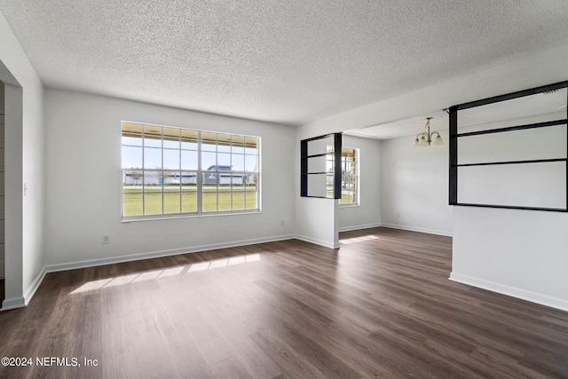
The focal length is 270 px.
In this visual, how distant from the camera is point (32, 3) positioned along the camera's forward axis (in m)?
2.04

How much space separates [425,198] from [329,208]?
3.27 m

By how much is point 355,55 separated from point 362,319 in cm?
267

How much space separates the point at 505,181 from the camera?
5262 millimetres

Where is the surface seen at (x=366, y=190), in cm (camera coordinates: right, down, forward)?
(241, 3, 779)

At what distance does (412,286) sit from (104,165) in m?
4.79

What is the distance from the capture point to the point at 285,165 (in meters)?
6.14

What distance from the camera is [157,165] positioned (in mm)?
4715

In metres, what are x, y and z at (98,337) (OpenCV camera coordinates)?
(-1.52, 1.22, 2.18)

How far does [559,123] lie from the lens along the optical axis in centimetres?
260

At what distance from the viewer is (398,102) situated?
4.11 meters

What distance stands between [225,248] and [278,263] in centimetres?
140

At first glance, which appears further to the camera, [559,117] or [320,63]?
[559,117]

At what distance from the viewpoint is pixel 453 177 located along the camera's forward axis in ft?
11.5

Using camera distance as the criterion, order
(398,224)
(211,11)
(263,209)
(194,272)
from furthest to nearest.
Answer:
(398,224), (263,209), (194,272), (211,11)

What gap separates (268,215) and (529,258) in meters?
4.26

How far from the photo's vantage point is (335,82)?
3.57 meters

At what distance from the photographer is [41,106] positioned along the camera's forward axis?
3598mm

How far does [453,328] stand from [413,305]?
48 cm

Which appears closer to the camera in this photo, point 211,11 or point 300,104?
point 211,11

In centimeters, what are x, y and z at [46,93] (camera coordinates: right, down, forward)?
(-339, -137, 380)

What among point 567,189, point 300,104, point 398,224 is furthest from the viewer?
point 398,224

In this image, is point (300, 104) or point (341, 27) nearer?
point (341, 27)
